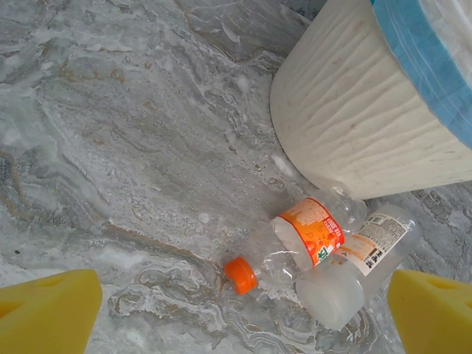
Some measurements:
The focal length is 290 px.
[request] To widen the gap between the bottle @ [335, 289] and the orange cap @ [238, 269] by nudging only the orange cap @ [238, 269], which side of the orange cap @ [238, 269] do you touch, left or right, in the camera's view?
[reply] Right.
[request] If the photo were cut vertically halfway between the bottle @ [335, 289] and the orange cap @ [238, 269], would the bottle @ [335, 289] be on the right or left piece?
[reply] Right.
